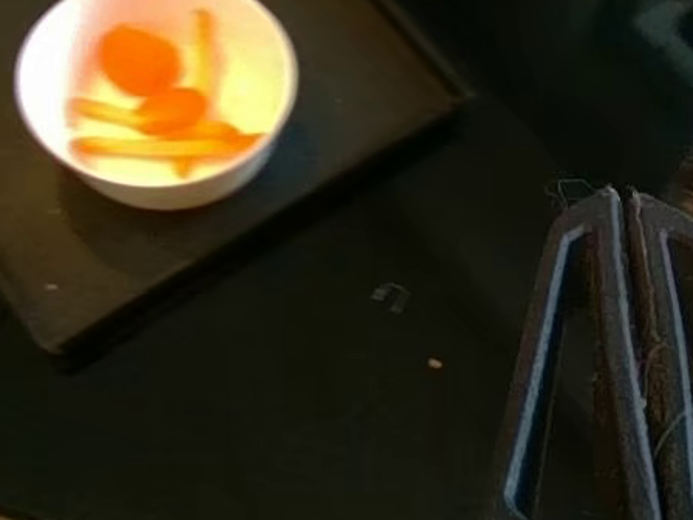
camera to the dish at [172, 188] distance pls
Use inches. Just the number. 18.4
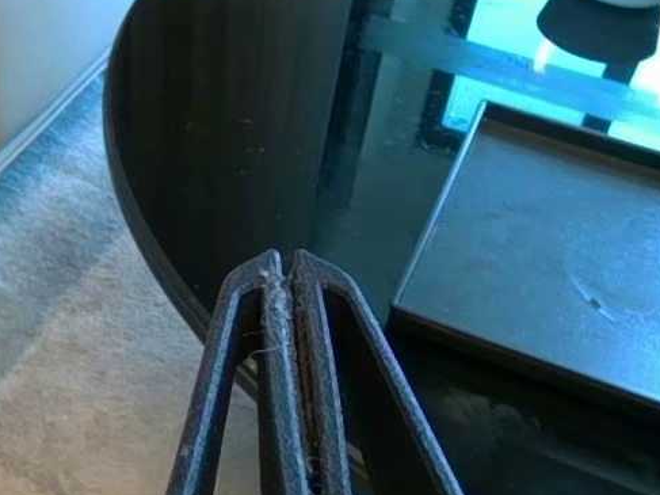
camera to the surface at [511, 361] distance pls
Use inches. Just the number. 20.0
